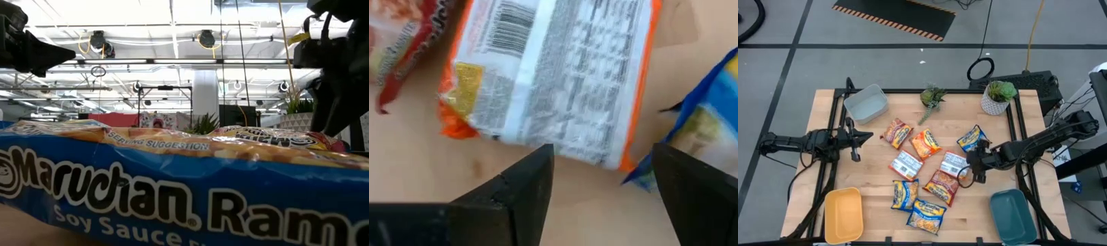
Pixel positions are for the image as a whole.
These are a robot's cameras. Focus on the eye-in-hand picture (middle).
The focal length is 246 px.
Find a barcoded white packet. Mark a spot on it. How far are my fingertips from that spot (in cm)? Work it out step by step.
Where the fingertips would meet: pixel (603, 152), depth ~ 10.9 cm
Barcoded white packet: pixel (555, 64), depth ~ 12.2 cm
Ahead = object depth - fingertip depth = 12.2 - 10.9 = 1.3 cm
Right of the fingertips ~ -2.2 cm
Down from the fingertips ~ -4.2 cm
Distance = sqrt(ahead**2 + right**2 + down**2) = sqrt(1.3**2 + (-2.2)**2 + (-4.2)**2) = 4.9 cm
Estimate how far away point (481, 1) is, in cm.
12.2
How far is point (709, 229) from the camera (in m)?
0.067
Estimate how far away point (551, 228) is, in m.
0.146
